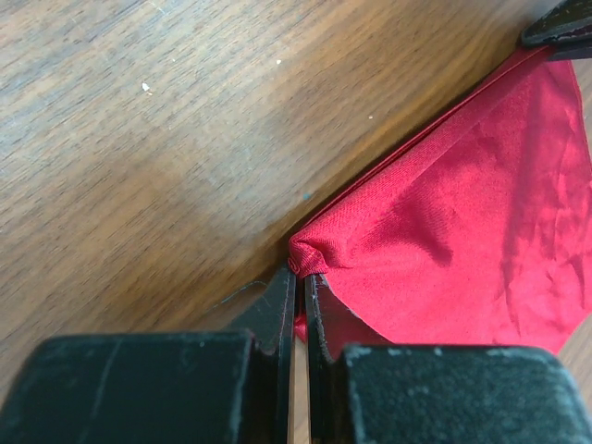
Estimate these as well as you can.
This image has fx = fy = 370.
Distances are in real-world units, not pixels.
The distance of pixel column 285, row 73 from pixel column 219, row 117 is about 3.2 cm.
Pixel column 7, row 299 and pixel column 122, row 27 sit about 9.0 cm from each other.
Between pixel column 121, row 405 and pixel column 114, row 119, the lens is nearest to pixel column 121, row 405.
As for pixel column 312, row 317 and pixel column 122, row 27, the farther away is pixel column 122, row 27.
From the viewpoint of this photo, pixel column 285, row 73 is 14.0 cm away.
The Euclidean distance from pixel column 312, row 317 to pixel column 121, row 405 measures 6.4 cm.
